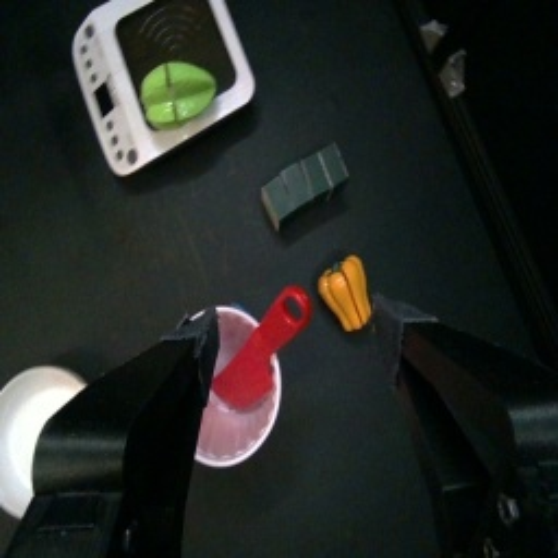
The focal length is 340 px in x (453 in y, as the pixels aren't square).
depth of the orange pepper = 36.7 cm
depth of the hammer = Can't see any hammer
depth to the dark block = 38.7 cm
